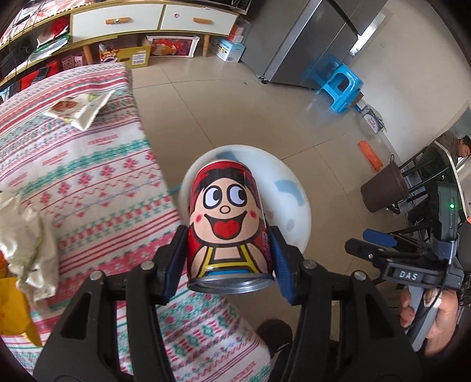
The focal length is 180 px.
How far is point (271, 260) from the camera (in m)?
0.096
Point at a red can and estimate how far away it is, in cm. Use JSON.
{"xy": [229, 257], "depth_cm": 8.3}
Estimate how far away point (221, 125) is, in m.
0.724
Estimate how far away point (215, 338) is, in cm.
12.5
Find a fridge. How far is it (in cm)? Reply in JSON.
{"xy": [293, 40], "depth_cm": 75.9}
